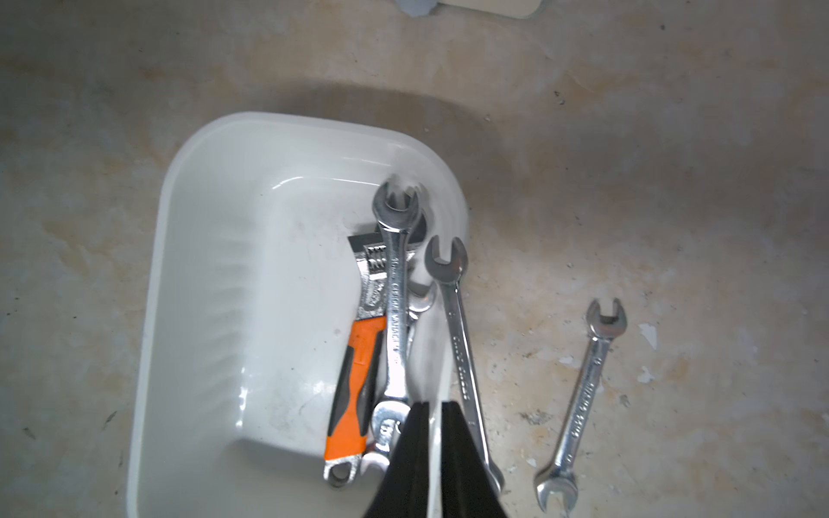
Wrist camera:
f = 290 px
Figure out if the end effector must move up or down in its own image frame to point at the small wrench near <398, 220>. up
gripper pushed 5 cm where it points... still short of the small wrench near <398, 220>? Return a boolean. true
Operator question: is the small wrench near <398, 220> on the right of the gripper? Return a boolean. false
